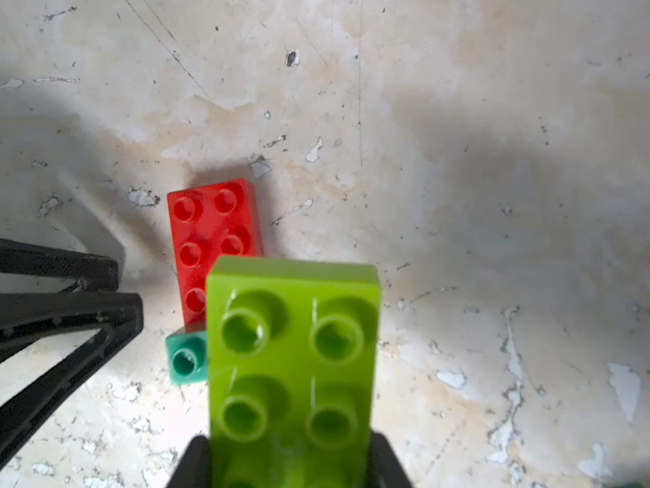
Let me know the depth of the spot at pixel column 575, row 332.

approximately 0.184 m

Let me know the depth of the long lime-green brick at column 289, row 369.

approximately 0.080 m

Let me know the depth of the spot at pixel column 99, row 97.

approximately 0.182 m

